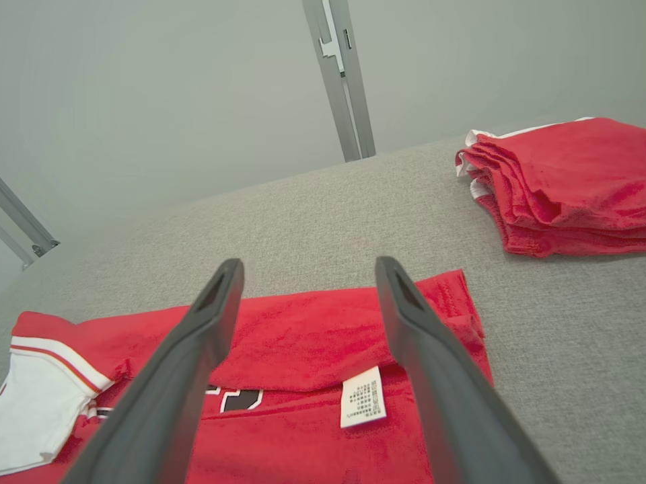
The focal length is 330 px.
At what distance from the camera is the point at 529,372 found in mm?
193

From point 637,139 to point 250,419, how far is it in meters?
0.36

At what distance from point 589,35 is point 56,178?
126.8 centimetres

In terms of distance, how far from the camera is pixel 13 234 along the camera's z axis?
862 millimetres

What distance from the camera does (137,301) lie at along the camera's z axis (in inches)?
13.29

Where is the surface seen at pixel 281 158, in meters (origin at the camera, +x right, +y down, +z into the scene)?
(-0.099, -0.202, 0.791)

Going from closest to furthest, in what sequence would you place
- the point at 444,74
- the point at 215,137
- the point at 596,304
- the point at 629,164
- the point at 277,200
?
1. the point at 596,304
2. the point at 629,164
3. the point at 277,200
4. the point at 444,74
5. the point at 215,137

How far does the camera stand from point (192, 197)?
2.858ft

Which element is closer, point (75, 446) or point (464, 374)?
point (464, 374)

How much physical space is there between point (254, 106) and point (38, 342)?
0.60m

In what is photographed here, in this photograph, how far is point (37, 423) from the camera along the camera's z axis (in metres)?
0.24

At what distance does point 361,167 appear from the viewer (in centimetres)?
46.1

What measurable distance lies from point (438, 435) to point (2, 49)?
1078mm

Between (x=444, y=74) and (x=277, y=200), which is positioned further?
(x=444, y=74)

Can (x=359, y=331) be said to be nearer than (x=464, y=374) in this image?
No

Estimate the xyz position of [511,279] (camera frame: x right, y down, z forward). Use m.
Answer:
(0.130, 0.026, 0.238)

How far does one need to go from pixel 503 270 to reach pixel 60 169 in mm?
1059

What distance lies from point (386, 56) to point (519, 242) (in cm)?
55.3

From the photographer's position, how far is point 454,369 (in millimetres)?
73

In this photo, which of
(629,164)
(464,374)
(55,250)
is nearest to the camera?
(464,374)

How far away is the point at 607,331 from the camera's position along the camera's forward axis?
19.8cm

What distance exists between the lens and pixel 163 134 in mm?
772

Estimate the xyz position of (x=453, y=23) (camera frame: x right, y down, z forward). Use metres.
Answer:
(0.239, -0.401, 0.615)
